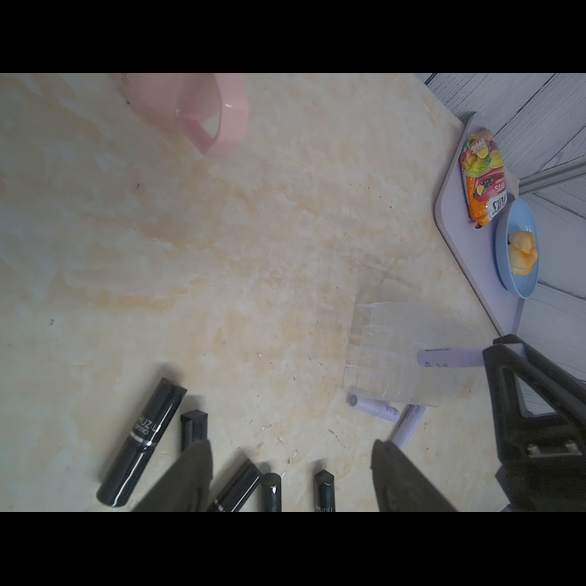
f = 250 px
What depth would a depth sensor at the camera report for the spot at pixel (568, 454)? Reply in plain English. About 16 centimeters from the camera.
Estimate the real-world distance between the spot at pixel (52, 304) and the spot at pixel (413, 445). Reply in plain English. ~42 centimeters
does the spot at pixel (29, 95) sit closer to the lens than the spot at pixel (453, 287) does yes
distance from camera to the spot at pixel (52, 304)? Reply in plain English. Roughly 15 centimeters.
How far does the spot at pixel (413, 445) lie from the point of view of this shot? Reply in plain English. Close to 36 centimeters.
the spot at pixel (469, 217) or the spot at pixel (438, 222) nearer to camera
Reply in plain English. Pretty sure it's the spot at pixel (438, 222).
